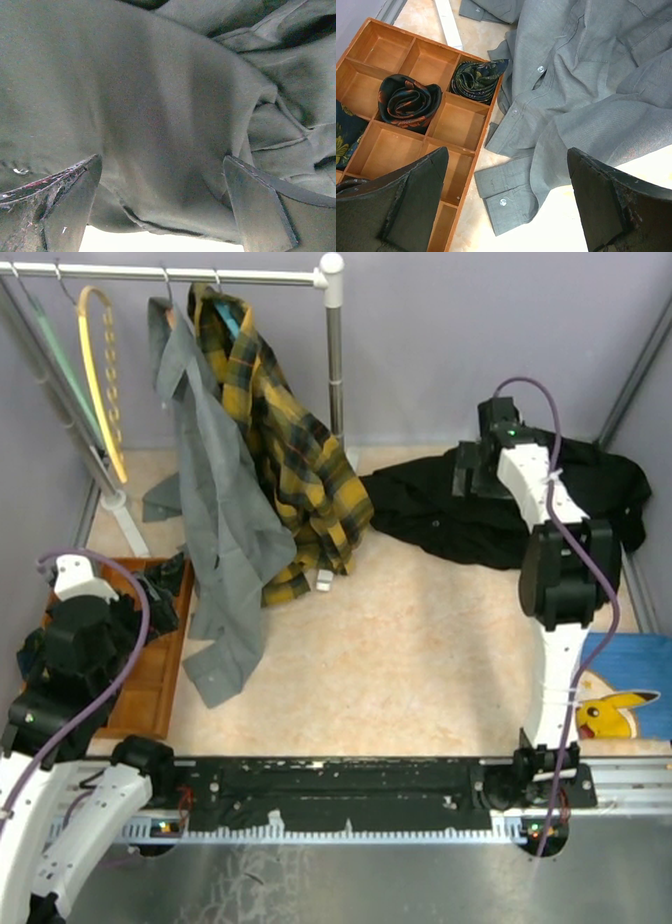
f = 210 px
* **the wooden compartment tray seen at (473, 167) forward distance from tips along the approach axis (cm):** 8.0
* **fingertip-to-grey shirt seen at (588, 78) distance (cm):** 21.4
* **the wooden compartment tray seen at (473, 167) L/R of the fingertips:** left
